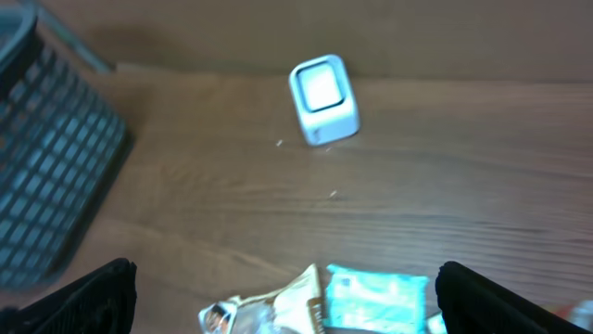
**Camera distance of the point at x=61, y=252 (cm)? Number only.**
52.9

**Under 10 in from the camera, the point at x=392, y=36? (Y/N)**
N.

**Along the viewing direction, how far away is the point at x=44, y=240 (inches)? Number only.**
19.5

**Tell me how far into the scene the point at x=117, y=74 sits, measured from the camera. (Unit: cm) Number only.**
80.3

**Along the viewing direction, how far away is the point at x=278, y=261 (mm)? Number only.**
461

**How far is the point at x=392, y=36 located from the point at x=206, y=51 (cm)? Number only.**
39.9

